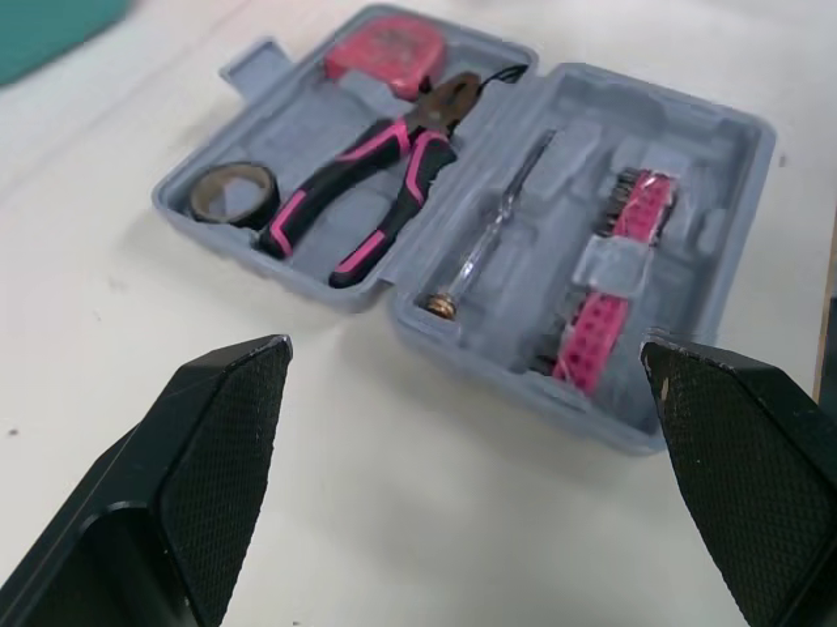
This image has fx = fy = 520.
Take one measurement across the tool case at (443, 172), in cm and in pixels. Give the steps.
Real size ≈ 26.4 cm
Edges: (222, 70), (723, 302)
Size in pixels = √((723 − 222)² + (302 − 70)²) = 552 px
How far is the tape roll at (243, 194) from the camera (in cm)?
25.7
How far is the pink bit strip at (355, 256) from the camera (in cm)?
23.8
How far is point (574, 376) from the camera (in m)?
0.193
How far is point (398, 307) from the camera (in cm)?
20.6
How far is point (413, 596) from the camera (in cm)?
17.1
